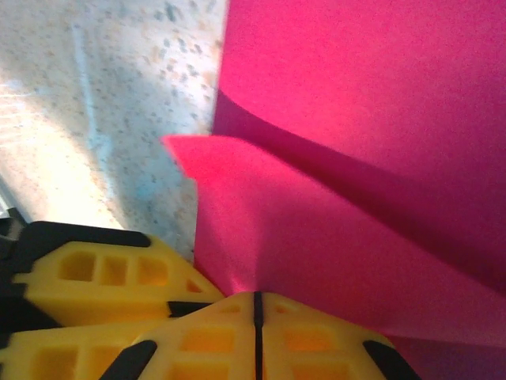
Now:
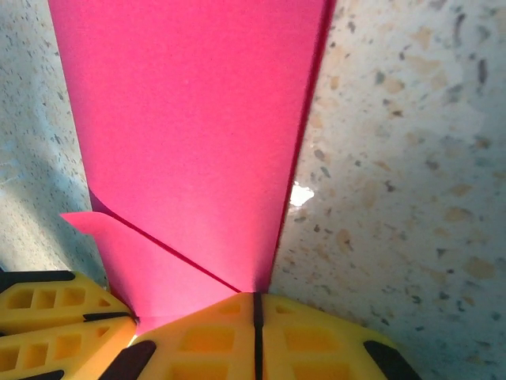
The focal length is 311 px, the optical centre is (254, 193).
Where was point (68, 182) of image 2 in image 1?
[168, 94]
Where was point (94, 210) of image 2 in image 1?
[216, 139]
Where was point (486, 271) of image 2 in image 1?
out of view
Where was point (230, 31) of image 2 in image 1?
out of view
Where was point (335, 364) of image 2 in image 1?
on the gripper
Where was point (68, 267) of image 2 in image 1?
[124, 229]
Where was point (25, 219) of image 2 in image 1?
[71, 161]
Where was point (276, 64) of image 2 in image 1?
out of view
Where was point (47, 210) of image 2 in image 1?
[112, 146]
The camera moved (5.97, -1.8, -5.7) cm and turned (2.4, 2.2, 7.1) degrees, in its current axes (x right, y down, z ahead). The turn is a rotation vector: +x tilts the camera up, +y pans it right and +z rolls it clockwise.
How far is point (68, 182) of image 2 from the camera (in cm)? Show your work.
Match in image 1: (168, 94)
Lens distortion: small
Without the rotation = (168, 94) rotated by (-2.4, -2.2, -7.1) degrees = (145, 119)
Parallax in x = 145 − 68 = 77 px
Pixels from centre = 145 − 254 = -109 px
Depth = (focal length × move right − pixels from centre × move ahead) ÷ parallax = (311 × 5.97 − (-109) × (-5.7)) ÷ 77 = (1856.67 − 621.3) ÷ 77 = 1235.37 ÷ 77 = 16.0 cm
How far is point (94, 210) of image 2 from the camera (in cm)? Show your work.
Match in image 1: (216, 139)
Lens distortion: small
Without the rotation = (216, 139) rotated by (-2.4, -2.2, -7.1) degrees = (199, 158)
Parallax in x = 199 − 94 = 105 px
Pixels from centre = 199 − 254 = -55 px
Depth = (focal length × move right − pixels from centre × move ahead) ÷ parallax = (311 × 5.97 − (-55) × (-5.7)) ÷ 105 = (1856.67 − 313.5) ÷ 105 = 1543.17 ÷ 105 = 14.7 cm
